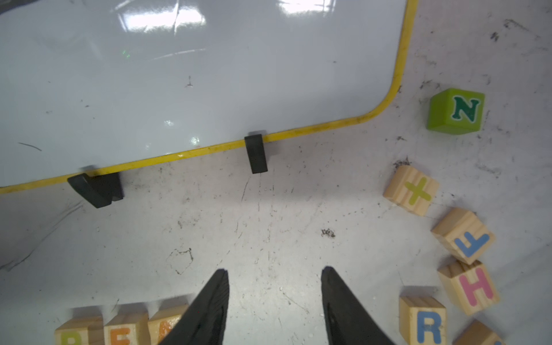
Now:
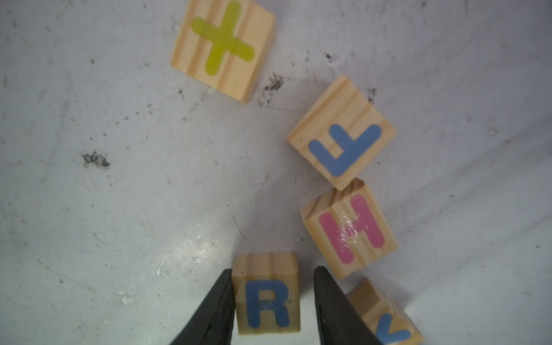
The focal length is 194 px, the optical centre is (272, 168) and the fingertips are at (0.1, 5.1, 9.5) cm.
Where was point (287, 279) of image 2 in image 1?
[441, 312]
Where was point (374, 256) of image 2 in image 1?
[488, 303]
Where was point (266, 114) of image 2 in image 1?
[420, 219]
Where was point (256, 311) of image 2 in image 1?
[422, 331]
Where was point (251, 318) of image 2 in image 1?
[419, 335]
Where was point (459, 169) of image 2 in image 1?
[523, 257]
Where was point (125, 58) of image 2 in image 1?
[354, 186]
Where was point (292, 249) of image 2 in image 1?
[431, 295]
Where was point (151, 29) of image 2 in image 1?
[369, 175]
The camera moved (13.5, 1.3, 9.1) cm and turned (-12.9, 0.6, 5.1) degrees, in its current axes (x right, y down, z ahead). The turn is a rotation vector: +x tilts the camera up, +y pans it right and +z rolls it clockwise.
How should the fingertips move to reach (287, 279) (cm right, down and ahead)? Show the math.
In image 1: (441, 312)
Lens distortion: small
Corrected for the turn = (441, 312) rotated by (12.9, -0.6, -5.1) degrees = (427, 239)
Parallax in x = 427 - 287 = 140 px
Pixels from centre = 427 - 272 = 155 px
Depth = (focal length * move right - pixels from centre * move ahead) / parallax = (194 * 13.5 - 155 * 9.1) / 140 = (2619 - 1410.5) / 140 = 1208.5 / 140 = 8.6 cm
Right of the camera ~ 0.7 cm
Down from the camera ~ 4.6 cm
From the fingertips = (right, down, depth) - fingertips = (0.7, 4.6, 8.6) - (0.1, 5.1, 9.5) = (0.6, -0.5, -0.9) cm
Between the fingers? yes
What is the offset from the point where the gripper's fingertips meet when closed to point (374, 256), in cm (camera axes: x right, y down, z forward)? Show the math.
In image 1: (488, 303)
Lens distortion: small
Corrected for the turn = (488, 303) rotated by (12.9, -0.6, -5.1) degrees = (469, 229)
Parallax in x = 469 - 374 = 95 px
Pixels from centre = 469 - 272 = 197 px
Depth = (focal length * move right - pixels from centre * move ahead) / parallax = (194 * 13.5 - 197 * 9.1) / 95 = (2619 - 1792.7) / 95 = 826.3 / 95 = 8.7 cm
Right of the camera ~ 4.6 cm
Down from the camera ~ 3.7 cm
From the fingertips = (right, down, depth) - fingertips = (4.6, 3.7, 8.7) - (0.1, 5.1, 9.5) = (4.5, -1.4, -0.8) cm
Between the fingers? maybe
